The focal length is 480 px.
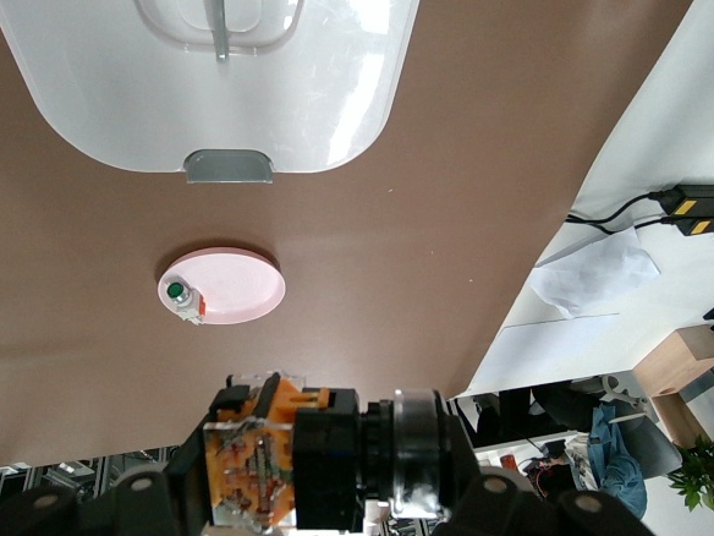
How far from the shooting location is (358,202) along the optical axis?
2.090ft

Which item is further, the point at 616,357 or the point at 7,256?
the point at 616,357

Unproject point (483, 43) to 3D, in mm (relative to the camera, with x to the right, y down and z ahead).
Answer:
(130, -230, 483)

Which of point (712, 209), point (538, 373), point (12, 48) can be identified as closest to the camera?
point (12, 48)

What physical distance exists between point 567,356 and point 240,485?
1277 mm

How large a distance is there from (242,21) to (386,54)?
93mm

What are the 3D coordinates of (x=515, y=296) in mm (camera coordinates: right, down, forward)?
(310, 56, 922)

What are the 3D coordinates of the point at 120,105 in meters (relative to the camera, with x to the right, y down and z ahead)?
(-0.153, -0.105, 0.307)

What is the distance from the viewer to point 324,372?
3.428 ft

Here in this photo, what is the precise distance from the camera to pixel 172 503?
0.342 feet

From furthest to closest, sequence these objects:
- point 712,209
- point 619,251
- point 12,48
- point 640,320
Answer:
1. point 640,320
2. point 619,251
3. point 712,209
4. point 12,48

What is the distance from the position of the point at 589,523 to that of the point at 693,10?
61.4 centimetres

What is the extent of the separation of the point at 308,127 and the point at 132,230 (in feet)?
1.193

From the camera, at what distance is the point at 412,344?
1.009 meters

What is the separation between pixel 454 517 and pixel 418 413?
3.7cm

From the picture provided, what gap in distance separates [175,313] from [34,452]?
0.682 meters

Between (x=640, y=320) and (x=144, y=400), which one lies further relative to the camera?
(x=640, y=320)

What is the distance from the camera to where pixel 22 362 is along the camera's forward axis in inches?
31.59

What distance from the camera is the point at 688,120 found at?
0.635 metres

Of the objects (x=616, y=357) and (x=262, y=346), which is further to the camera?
(x=616, y=357)

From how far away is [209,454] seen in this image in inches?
5.16

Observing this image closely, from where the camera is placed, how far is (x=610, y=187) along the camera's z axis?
0.720 meters

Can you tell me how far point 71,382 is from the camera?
88.4 cm
